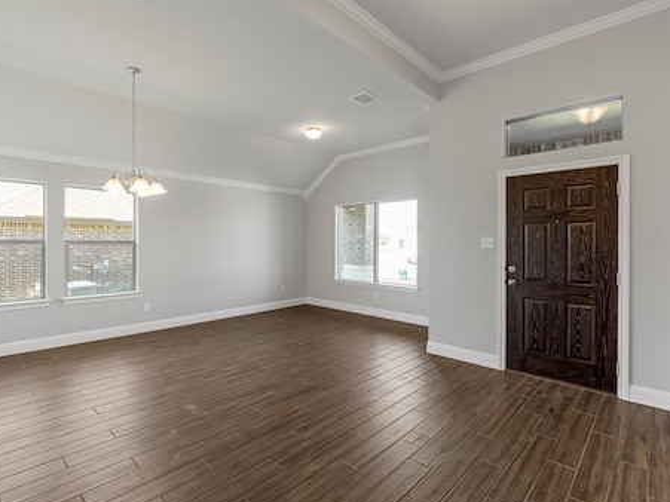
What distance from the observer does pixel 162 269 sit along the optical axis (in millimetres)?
5605

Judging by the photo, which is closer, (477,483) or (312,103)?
(477,483)

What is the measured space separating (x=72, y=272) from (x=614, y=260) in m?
6.12

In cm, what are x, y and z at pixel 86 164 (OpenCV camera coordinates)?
(-335, -118, 476)

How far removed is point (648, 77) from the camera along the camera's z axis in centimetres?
307

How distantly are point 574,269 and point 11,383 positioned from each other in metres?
5.38

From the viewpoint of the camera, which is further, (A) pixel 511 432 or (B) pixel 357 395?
(B) pixel 357 395

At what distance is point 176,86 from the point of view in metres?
3.76

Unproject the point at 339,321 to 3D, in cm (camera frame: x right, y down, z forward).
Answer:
(6, 118, 628)

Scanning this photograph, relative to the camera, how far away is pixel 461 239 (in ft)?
13.7

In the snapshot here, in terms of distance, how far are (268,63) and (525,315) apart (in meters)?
3.52

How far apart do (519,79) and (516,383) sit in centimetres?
301

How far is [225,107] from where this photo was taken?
4.37m

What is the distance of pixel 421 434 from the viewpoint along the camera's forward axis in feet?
8.78

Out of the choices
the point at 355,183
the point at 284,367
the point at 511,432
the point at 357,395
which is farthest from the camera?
the point at 355,183

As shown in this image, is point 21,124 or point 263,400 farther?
point 21,124

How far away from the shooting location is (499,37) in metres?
3.43

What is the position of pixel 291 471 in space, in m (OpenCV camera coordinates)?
(-0.26, 1.30, 2.23)

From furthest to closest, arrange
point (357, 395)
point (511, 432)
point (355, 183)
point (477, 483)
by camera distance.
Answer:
1. point (355, 183)
2. point (357, 395)
3. point (511, 432)
4. point (477, 483)

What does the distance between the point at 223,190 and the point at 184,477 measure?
500 centimetres

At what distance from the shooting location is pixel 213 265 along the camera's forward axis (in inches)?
247

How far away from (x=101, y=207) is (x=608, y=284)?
6000 mm

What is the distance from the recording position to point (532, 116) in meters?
3.71
